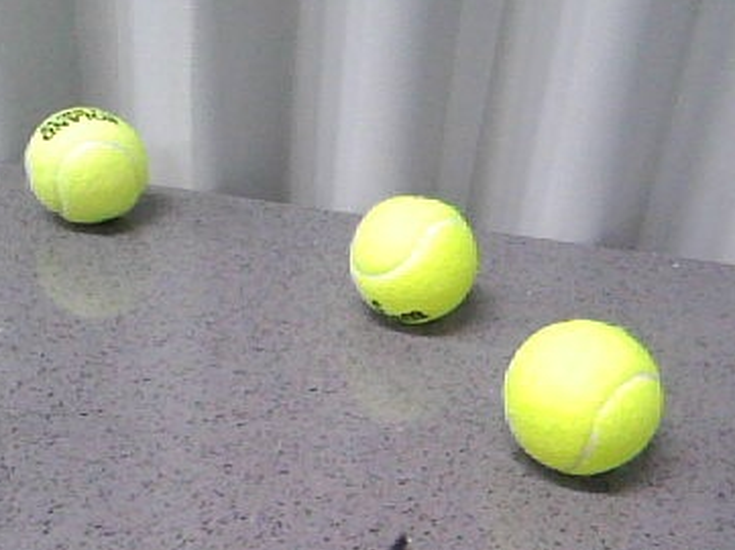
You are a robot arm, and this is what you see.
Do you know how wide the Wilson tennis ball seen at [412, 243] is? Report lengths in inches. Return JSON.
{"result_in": 2.6}

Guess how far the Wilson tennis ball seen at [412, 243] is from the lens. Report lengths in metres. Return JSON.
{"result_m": 0.504}

